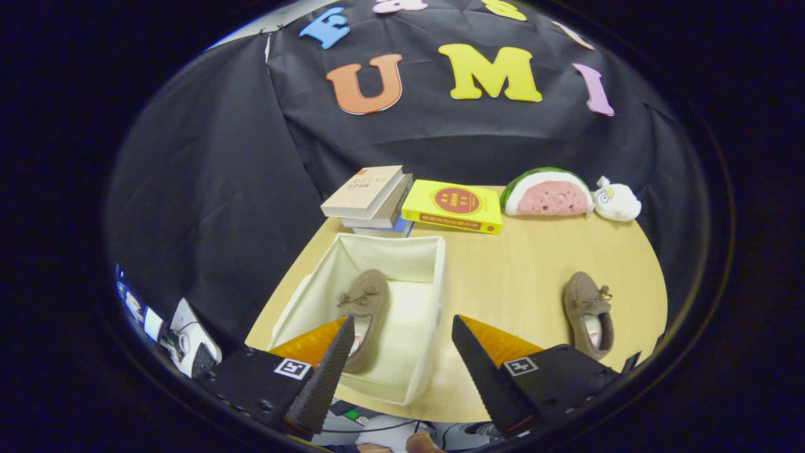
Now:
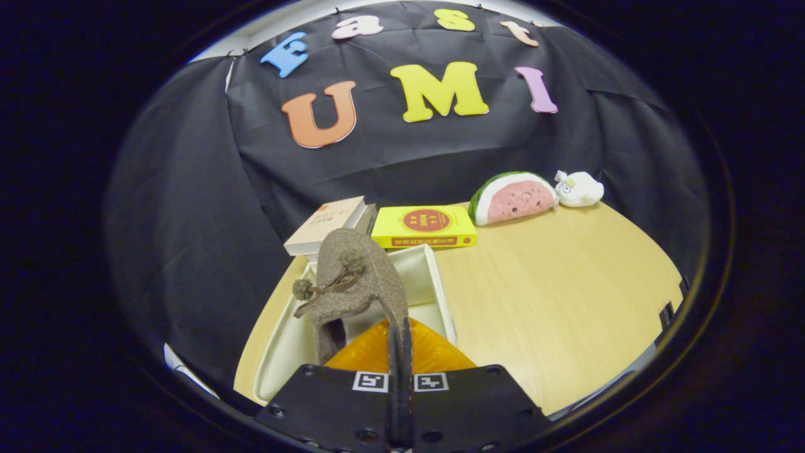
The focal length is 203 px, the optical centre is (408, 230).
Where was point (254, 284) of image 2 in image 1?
[287, 238]
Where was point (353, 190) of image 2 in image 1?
[393, 158]
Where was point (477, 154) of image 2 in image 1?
[522, 139]
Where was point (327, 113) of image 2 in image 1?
[373, 83]
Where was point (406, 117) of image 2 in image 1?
[454, 93]
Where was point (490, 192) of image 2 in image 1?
[525, 185]
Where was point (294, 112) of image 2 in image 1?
[339, 81]
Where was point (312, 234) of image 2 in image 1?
[348, 199]
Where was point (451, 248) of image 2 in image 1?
[473, 232]
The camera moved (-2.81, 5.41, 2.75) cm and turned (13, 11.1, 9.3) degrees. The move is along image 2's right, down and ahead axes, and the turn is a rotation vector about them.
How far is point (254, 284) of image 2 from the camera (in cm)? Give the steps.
Same point in image 1: (287, 238)
Lens distortion: too large to triangulate
Estimated depth ≈ 69.4 cm
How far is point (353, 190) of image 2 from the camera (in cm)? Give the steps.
Same point in image 1: (393, 158)
Lens distortion: too large to triangulate
Estimated depth ≈ 82.5 cm
